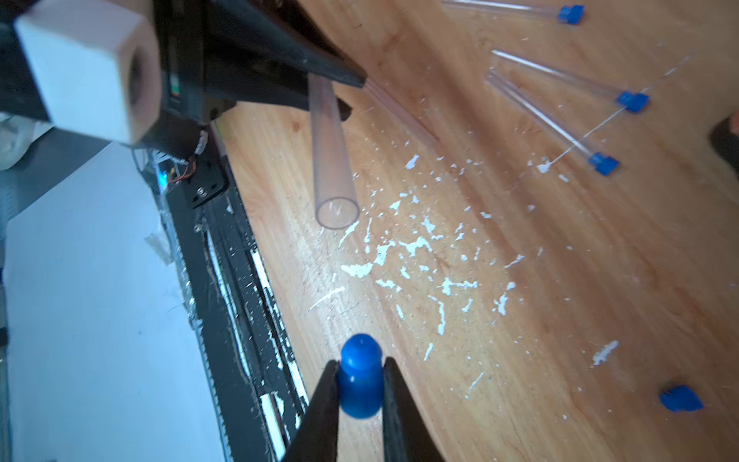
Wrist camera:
Question: Check which is nearer my gripper tips — the blue stopper @ <360, 375> or the bare tube @ <400, 112>.
Answer: the blue stopper

